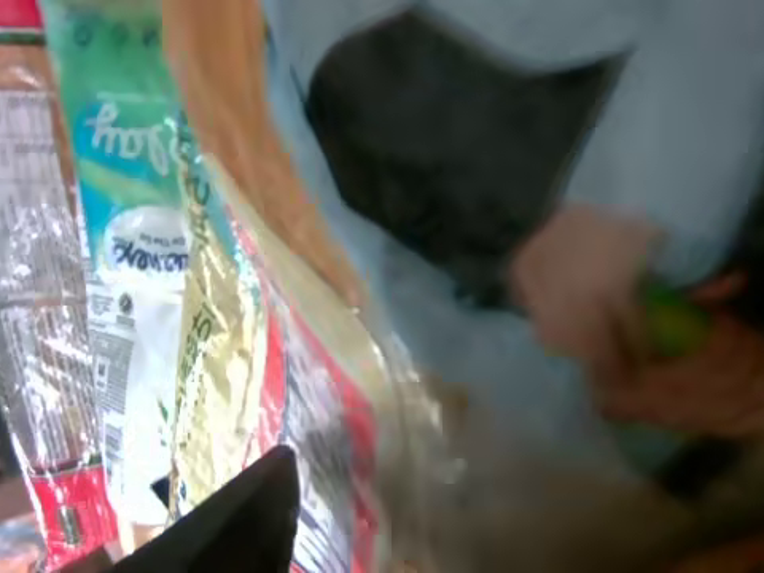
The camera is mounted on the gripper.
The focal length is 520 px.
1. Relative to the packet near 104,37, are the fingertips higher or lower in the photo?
In the photo, the fingertips appear lower than the packet near 104,37.
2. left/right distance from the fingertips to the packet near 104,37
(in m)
Around 0.078 m to the left.
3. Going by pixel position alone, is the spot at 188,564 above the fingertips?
No.
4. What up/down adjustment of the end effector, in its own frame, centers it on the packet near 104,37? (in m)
Move the gripper 0.074 m up.
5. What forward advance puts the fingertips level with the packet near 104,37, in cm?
It's 6.0 cm.
